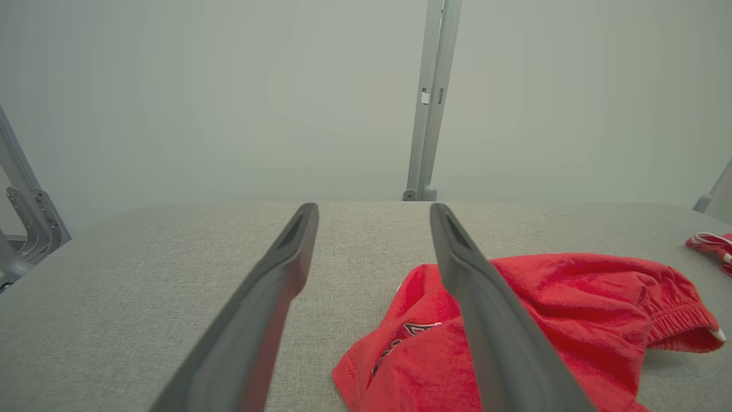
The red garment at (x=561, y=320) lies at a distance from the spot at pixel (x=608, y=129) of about 81.1 centimetres.
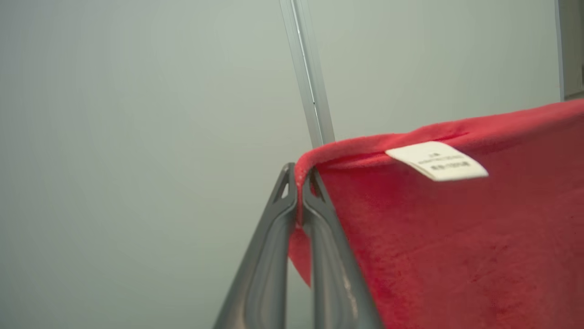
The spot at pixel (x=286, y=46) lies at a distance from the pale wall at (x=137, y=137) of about 45.3 centimetres.
